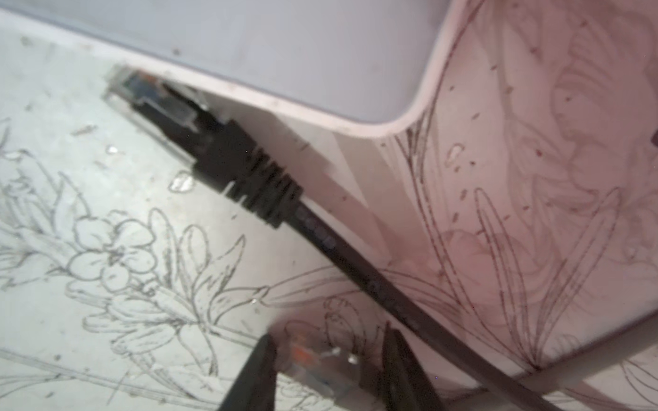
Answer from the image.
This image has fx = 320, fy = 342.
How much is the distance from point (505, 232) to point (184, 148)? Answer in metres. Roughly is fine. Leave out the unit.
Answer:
0.09
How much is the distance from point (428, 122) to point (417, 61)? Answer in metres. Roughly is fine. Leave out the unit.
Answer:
0.03
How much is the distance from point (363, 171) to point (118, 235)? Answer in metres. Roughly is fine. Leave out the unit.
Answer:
0.06
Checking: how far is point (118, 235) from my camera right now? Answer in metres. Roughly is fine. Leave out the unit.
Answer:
0.08
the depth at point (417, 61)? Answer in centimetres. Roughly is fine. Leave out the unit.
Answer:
5
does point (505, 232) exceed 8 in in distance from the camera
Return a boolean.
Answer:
false
